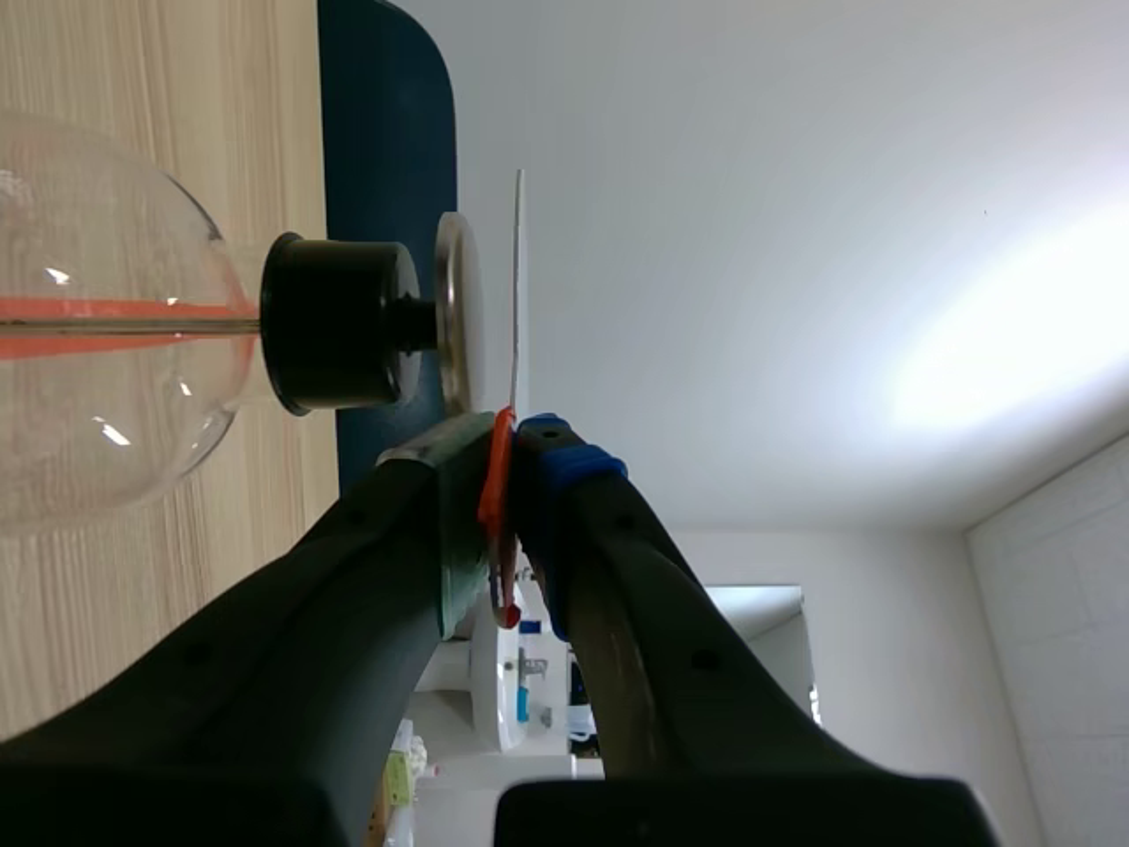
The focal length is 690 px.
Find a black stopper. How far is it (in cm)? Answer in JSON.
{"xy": [346, 327], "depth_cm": 13.6}
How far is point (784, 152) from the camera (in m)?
1.10
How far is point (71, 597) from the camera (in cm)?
23.7
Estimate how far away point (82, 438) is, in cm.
13.1
